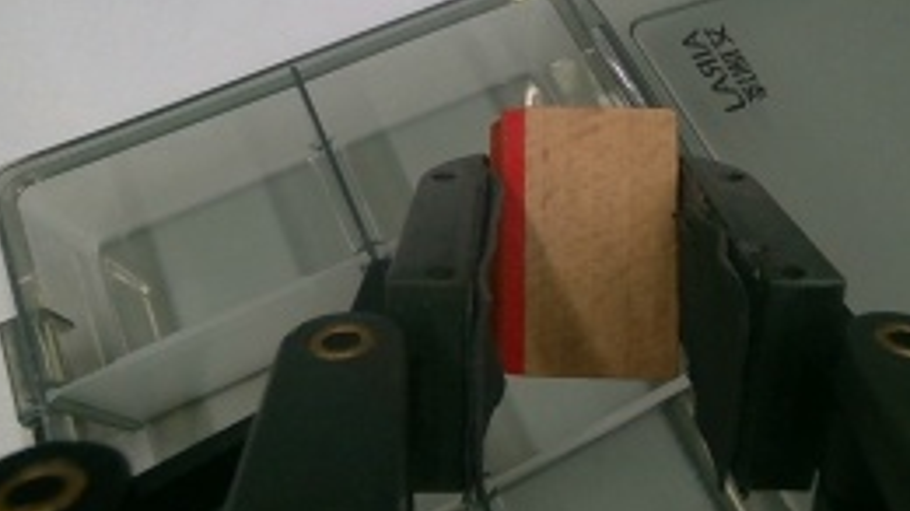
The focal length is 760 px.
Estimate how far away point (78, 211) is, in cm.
17.3
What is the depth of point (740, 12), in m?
0.212
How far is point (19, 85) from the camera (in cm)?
20.7
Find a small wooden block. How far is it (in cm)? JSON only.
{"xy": [582, 159], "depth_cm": 8.7}
